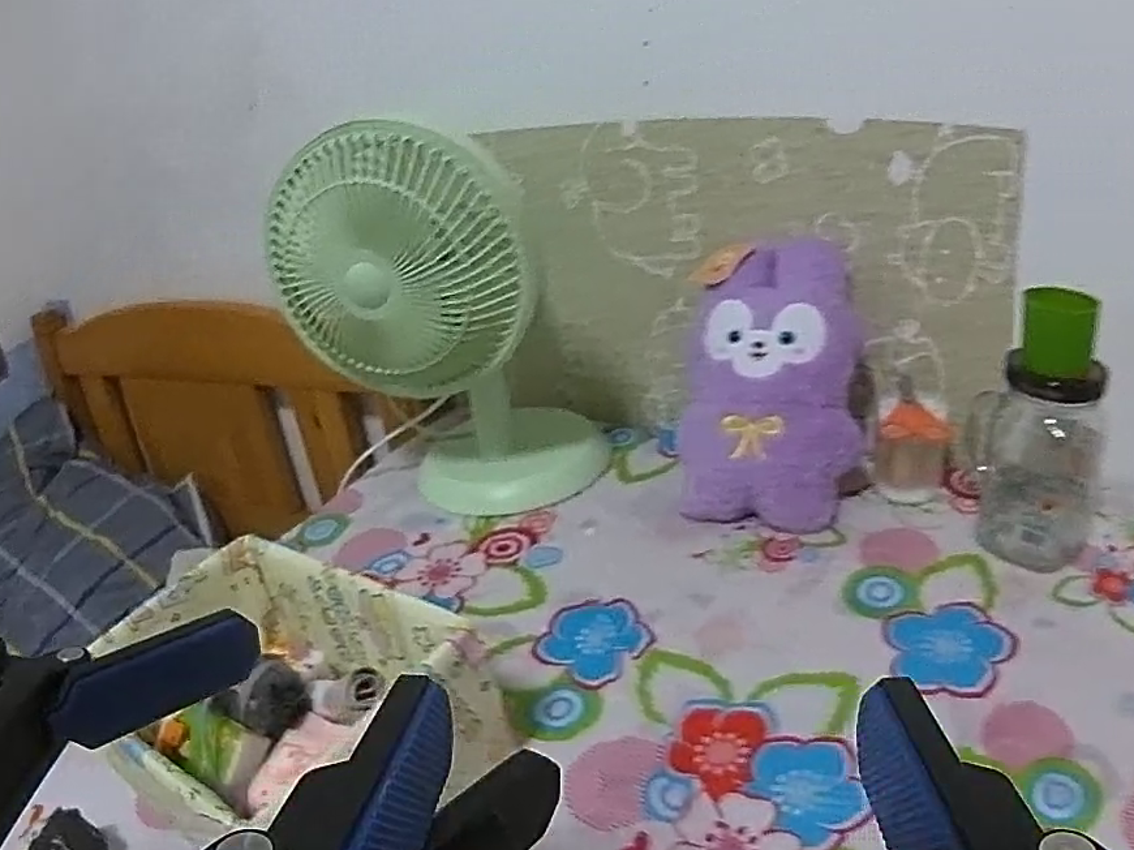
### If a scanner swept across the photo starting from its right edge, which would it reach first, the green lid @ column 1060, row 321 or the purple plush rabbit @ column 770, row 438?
the green lid

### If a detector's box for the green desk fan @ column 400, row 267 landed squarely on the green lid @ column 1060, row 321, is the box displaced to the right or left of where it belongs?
right

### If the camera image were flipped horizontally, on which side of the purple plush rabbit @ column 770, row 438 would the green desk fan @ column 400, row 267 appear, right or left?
right

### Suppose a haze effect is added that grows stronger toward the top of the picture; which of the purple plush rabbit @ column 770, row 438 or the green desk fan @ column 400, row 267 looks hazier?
the green desk fan

